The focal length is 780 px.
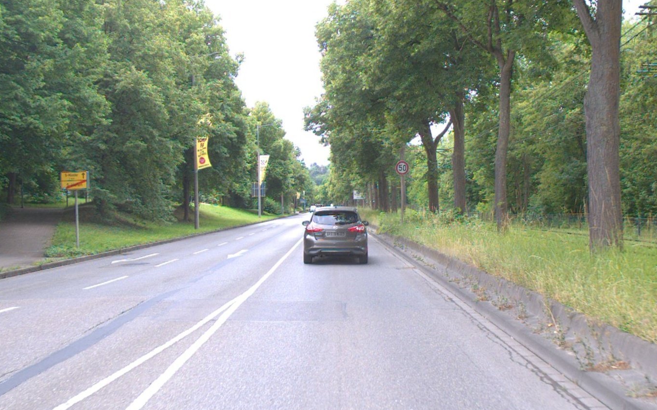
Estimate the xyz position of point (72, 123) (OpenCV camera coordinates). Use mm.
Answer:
(-9568, -2913, 29666)

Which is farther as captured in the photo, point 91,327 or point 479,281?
point 479,281

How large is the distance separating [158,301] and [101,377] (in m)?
5.58

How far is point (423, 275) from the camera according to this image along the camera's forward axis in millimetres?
17527

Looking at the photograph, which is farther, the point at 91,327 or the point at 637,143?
the point at 637,143

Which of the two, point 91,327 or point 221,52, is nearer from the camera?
point 91,327

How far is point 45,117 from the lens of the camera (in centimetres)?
2694

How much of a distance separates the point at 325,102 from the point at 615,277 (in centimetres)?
3082

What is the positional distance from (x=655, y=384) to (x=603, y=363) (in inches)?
38.1

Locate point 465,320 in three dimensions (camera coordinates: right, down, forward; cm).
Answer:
(189, 152, 1076)

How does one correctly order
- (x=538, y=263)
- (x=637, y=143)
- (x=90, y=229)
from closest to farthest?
1. (x=538, y=263)
2. (x=90, y=229)
3. (x=637, y=143)

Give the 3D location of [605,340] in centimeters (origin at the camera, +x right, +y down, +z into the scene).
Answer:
(260, 122, 728)

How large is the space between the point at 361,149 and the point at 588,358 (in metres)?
56.3

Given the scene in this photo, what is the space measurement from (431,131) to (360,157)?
29892mm

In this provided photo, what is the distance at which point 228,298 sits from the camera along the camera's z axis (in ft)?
43.3

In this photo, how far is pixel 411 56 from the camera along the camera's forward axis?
33.7 m

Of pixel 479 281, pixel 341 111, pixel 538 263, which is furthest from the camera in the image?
pixel 341 111

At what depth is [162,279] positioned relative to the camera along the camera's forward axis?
17154mm

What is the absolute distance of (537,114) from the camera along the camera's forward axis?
5812cm

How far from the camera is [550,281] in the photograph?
10037 millimetres

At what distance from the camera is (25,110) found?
28.1m

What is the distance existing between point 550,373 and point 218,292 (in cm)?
785

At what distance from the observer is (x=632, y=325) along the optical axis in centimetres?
710
